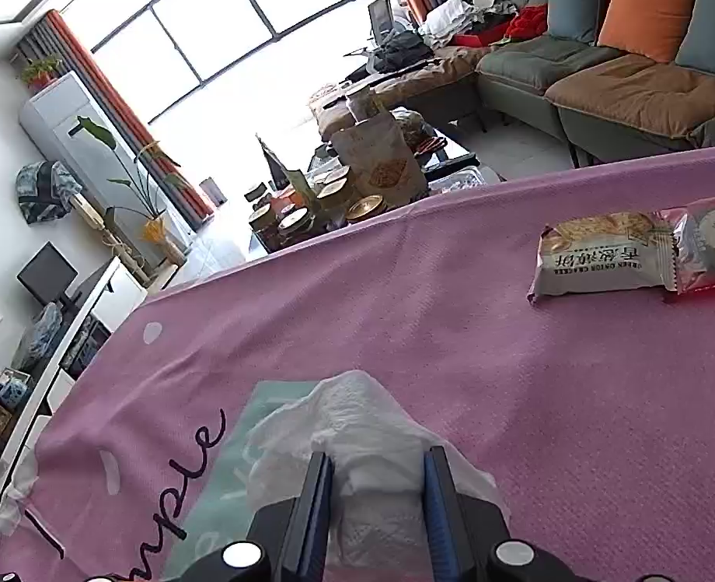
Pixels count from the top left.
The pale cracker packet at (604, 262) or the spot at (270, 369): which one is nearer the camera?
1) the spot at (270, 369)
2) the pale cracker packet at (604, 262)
2)
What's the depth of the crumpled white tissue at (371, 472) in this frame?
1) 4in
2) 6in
1)
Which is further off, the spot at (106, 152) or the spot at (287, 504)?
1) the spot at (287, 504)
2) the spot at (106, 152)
2)
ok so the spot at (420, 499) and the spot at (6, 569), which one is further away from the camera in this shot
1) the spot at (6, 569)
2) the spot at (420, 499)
1)
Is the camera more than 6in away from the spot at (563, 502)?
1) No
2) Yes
1)
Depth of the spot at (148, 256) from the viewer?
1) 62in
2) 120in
2)
